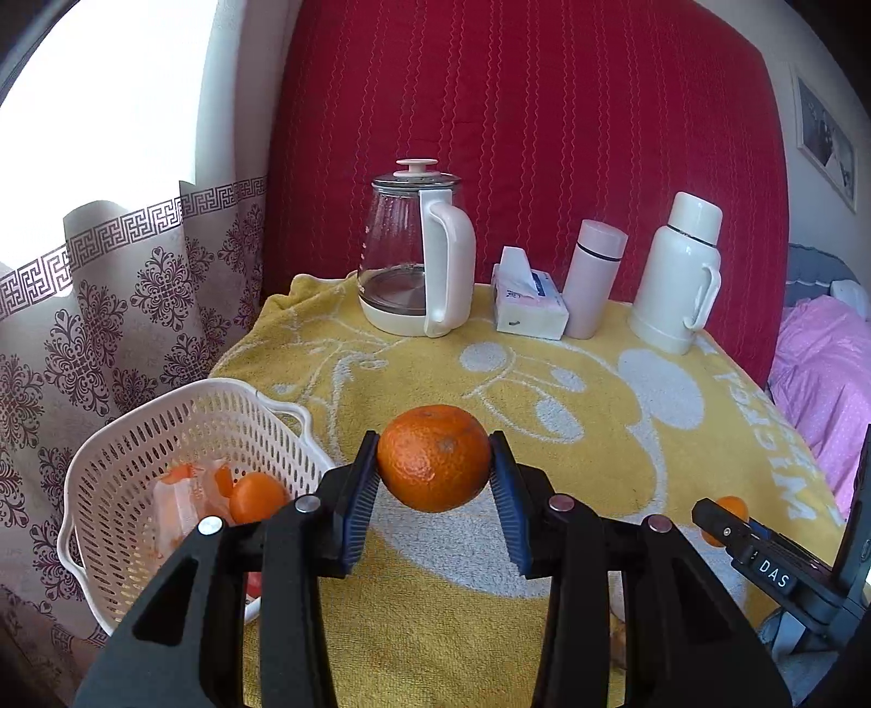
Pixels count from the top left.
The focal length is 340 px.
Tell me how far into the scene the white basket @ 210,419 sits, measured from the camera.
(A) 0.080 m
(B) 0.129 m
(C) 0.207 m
(C) 0.207 m
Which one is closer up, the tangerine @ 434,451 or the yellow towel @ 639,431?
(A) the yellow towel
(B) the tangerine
(B) the tangerine
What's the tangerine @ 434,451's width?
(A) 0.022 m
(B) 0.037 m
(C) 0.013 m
(B) 0.037 m
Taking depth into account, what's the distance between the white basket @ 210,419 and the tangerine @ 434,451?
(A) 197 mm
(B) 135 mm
(A) 197 mm
